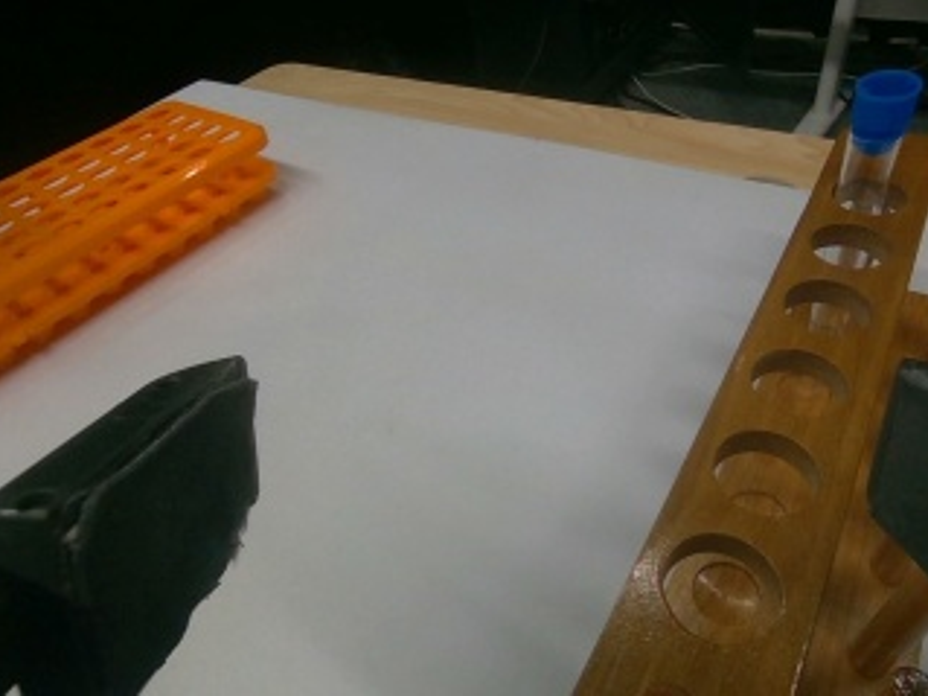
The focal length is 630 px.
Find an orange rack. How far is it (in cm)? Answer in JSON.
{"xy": [10, 266], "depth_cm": 33.5}
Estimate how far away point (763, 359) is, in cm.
16.6
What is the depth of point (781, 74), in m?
1.790
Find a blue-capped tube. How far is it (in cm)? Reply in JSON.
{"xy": [888, 88], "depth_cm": 18.0}
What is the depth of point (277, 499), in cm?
26.0
